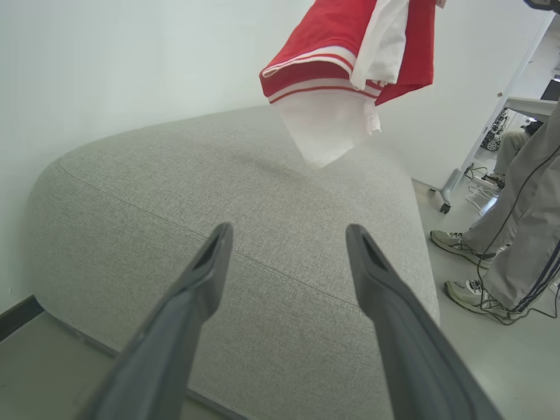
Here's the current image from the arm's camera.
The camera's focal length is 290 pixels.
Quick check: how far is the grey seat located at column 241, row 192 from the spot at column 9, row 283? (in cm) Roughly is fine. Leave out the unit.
40

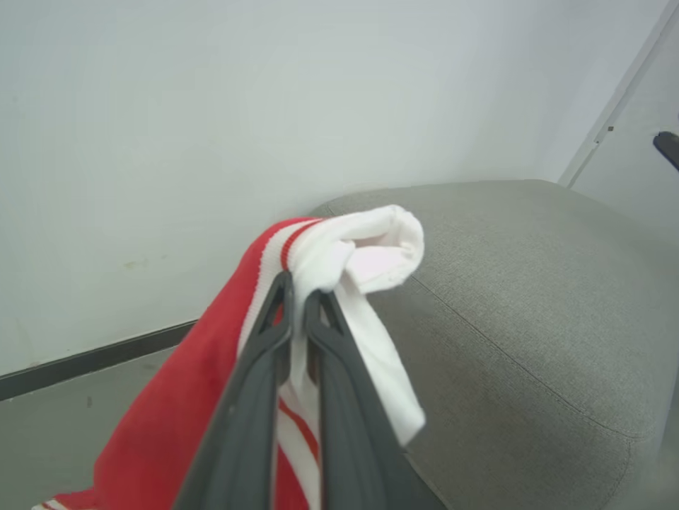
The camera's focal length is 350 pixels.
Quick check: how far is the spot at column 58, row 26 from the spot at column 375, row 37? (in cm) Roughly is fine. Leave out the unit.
43

